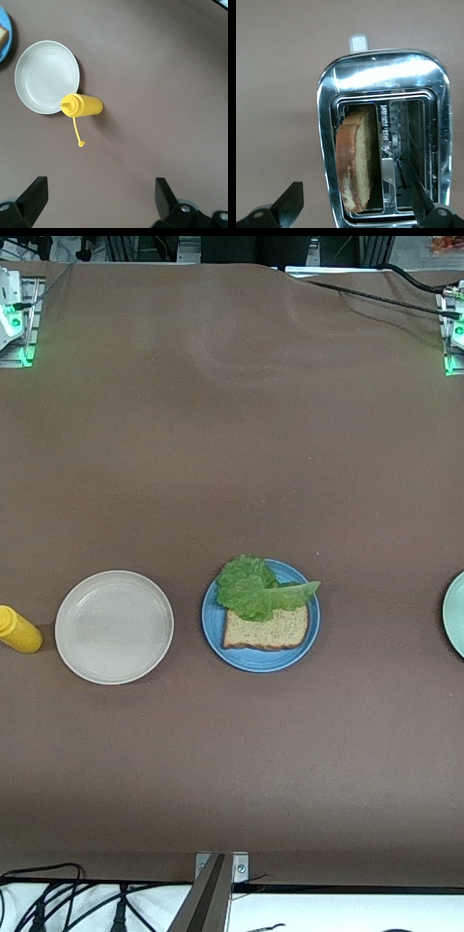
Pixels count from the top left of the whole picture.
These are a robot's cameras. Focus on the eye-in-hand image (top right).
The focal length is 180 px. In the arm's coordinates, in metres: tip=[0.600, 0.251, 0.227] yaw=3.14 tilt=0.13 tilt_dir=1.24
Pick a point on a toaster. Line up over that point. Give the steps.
Toaster: at (383, 76)
Going straight down, the gripper lands at: (359, 176)
Offset right in the picture: about 0.025 m
Offset up in the picture: about 0.095 m
Picture right, in the arm's axes = (cos(yaw), sin(yaw)) = (cos(3.14), sin(3.14)) = (-1.000, 0.002)
Picture up, in the arm's axes = (-sin(yaw), cos(yaw)) = (-0.002, -1.000)
Move = offset right * picture right + offset up * picture up = 0.025 * (-1.000, 0.002) + 0.095 * (-0.002, -1.000) = (-0.025, -0.095) m
Goal = tip + move = (0.600, 0.251) + (-0.025, -0.095) = (0.575, 0.156) m
Length of the move = sqrt((-0.025)^2 + (-0.095)^2) = 0.098 m
Lined up to begin with (within 0.02 m)? 0.098 >= 0.02, so no
